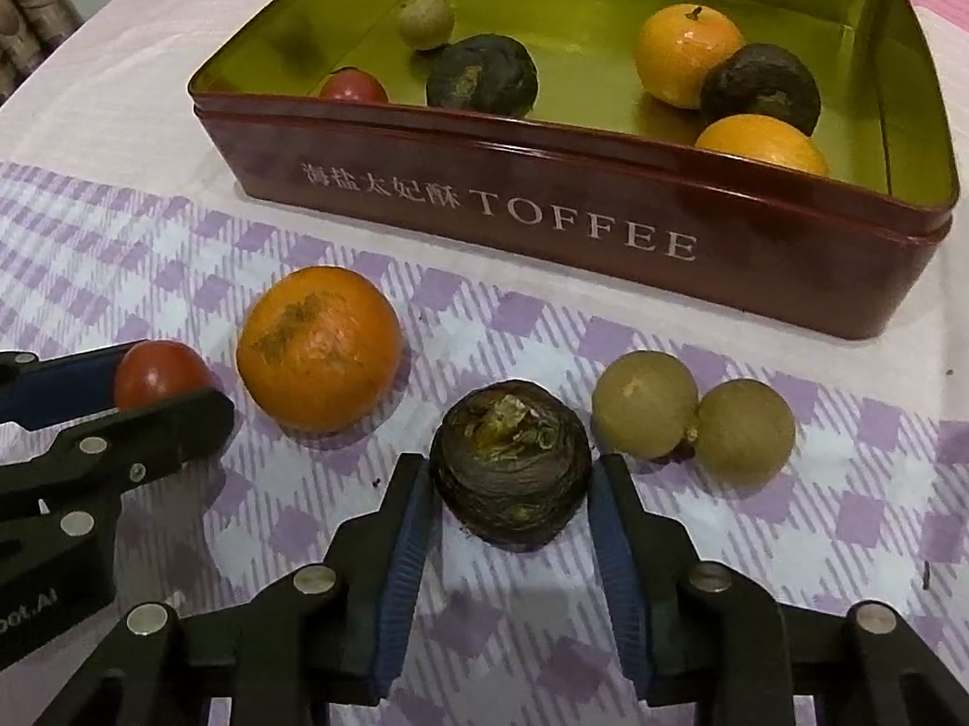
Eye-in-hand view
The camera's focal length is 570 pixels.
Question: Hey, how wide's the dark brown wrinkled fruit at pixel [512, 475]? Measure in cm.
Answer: about 3.4 cm

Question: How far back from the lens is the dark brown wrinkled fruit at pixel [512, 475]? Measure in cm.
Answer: about 11.0 cm

